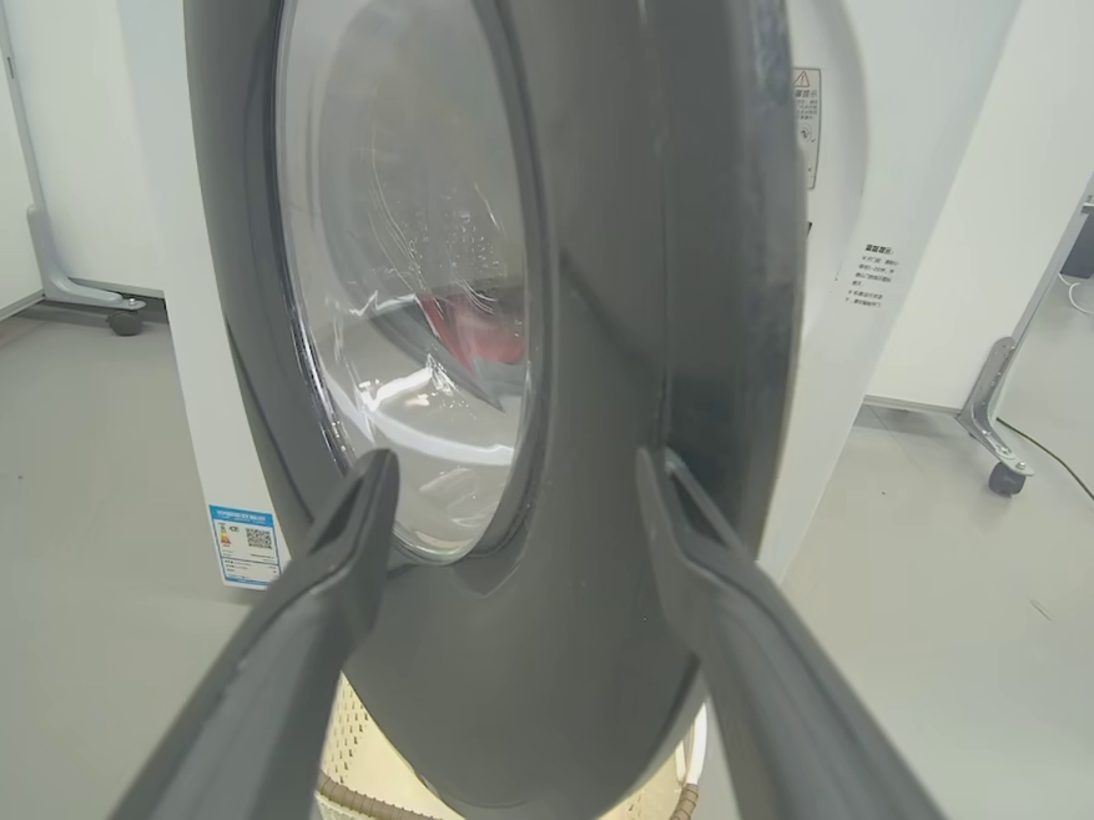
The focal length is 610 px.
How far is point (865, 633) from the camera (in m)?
0.680
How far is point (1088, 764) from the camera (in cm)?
55.5
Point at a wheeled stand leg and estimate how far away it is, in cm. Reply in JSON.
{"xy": [1007, 478], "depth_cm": 95.0}
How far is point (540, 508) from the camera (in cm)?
15.6
